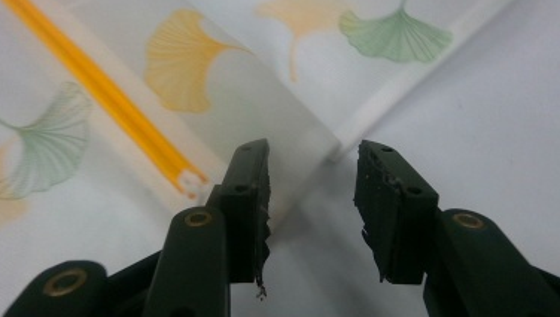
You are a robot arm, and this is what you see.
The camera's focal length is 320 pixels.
The range offset of the spot at (x=441, y=67) beyond the spot at (x=425, y=183) is 9 cm.
Of the spot at (x=306, y=209) and the spot at (x=420, y=88), the more distant from the viewpoint is the spot at (x=420, y=88).
The depth gap between the spot at (x=82, y=79) and the farther spot at (x=386, y=52) is 3 cm.
Along the camera's viewing axis, the spot at (x=146, y=70) is 14 cm out.
